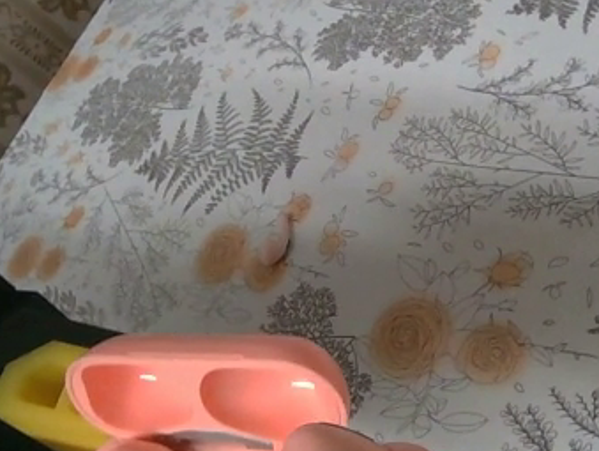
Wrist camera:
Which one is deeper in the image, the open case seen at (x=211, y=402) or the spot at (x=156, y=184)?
the spot at (x=156, y=184)
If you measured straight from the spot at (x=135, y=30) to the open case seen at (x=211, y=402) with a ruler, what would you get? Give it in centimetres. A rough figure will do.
57 cm
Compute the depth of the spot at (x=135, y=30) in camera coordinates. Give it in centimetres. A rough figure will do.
64 cm
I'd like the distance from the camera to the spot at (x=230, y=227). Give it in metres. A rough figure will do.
0.43 m
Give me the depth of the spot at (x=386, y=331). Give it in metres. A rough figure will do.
0.33 m
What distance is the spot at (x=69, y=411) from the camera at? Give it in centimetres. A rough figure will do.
16 cm
